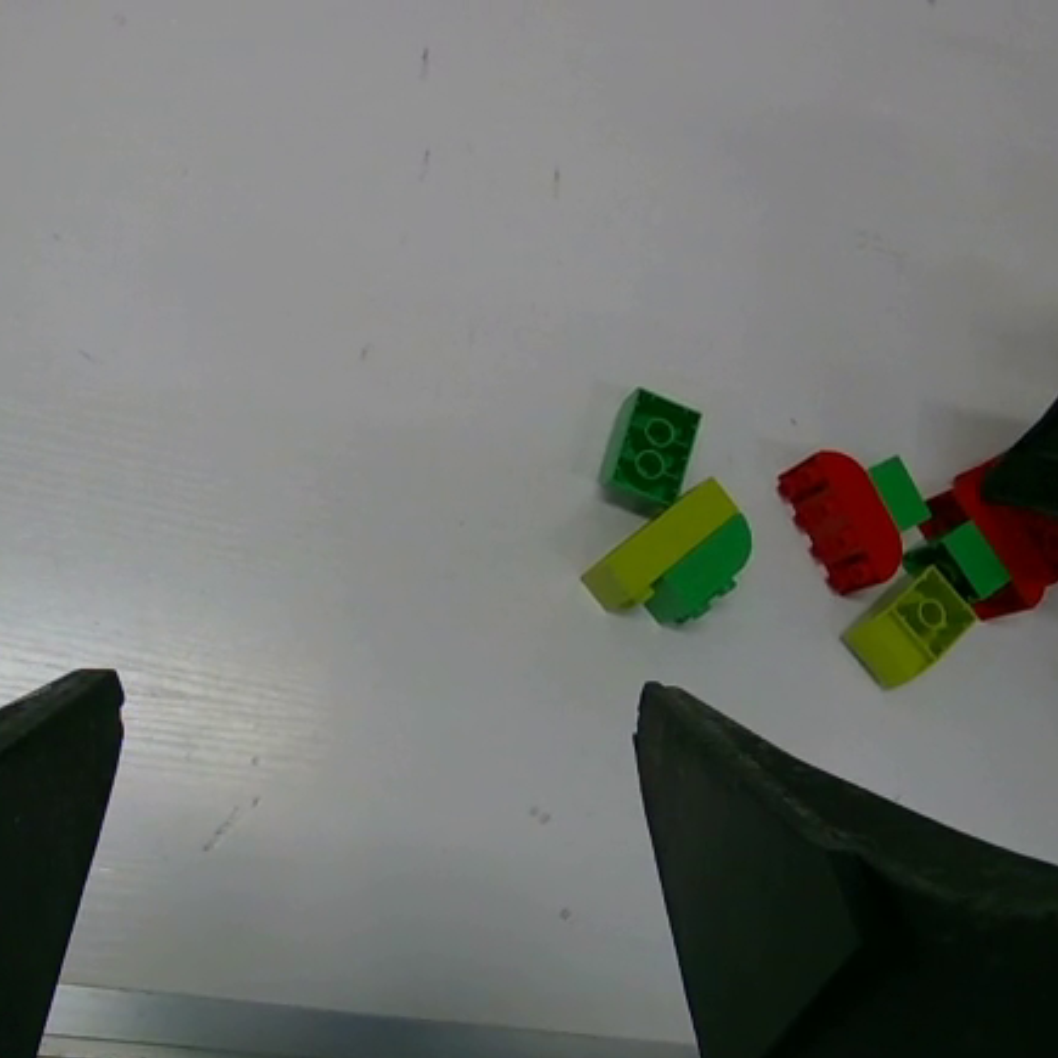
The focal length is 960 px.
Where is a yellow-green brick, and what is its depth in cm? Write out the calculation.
Location: (618, 582)
Opposite edges: (597, 600), (726, 497)
Apparent span = sqrt((726 - 597)^2 + (600 - 497)^2) = 165 px
Physical span: about 6.9 cm
Distance from the camera = focal length * physical span / apparent span = 960 * 6.9 / 165 = 40.1 cm
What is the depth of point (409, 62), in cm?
45.5
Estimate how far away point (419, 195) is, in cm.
44.0
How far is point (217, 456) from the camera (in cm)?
39.9
